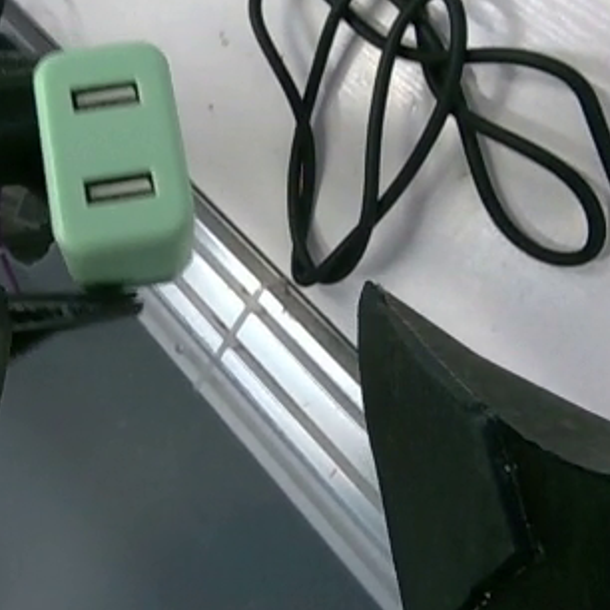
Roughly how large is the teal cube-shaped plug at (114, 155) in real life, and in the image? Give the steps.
Actual span ~ 4.5 cm
Edge pixels: (99, 46), (132, 283)
Apparent span = sqrt((132 - 99)**2 + (283 - 46)**2) = 239 px
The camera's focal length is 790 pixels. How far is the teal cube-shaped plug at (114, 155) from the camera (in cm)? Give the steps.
Distance from the camera = focal length * actual span / apparent span = 790 * 4.5 / 239 = 14.9 cm
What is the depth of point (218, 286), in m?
0.47
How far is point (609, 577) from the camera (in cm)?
5.5
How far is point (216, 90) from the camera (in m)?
0.47
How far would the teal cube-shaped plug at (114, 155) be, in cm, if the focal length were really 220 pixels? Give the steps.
Distance from the camera = focal length * actual span / apparent span = 220 * 4.5 / 239 = 4.1 cm
